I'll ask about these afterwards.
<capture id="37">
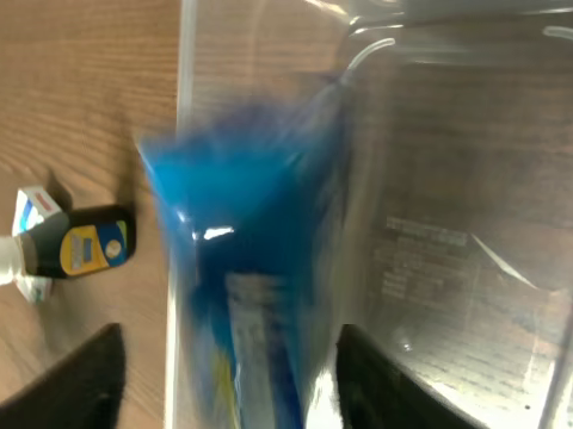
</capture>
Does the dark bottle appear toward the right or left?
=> left
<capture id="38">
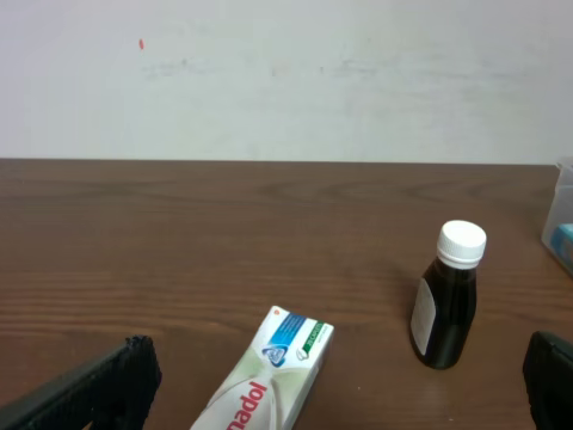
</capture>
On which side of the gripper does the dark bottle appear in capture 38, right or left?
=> right
